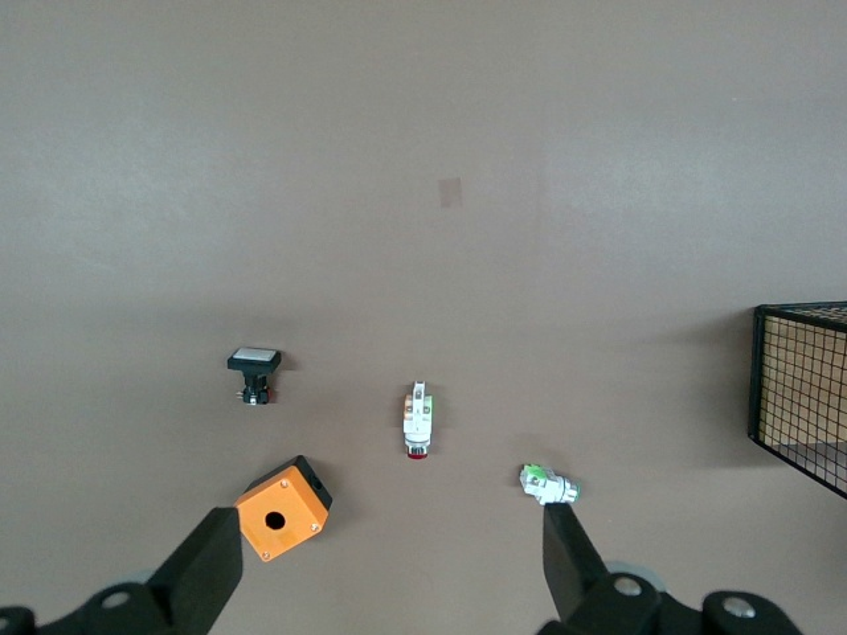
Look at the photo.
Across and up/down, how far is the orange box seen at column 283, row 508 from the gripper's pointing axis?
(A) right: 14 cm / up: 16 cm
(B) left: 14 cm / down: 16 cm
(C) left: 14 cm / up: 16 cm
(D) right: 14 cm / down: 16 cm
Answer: B
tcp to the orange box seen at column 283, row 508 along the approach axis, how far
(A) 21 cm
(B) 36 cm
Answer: B
